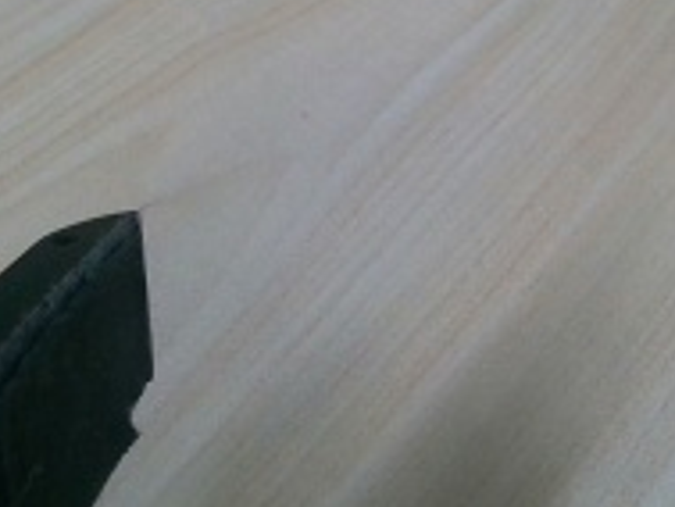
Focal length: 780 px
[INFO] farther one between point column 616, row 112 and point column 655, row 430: point column 616, row 112
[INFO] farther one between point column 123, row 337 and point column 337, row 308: point column 337, row 308
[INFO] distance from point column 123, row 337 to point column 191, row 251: 2.2 in
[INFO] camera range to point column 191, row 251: 5.7 in
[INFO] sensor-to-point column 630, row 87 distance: 6.4 in
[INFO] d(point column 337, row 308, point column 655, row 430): 2.3 in
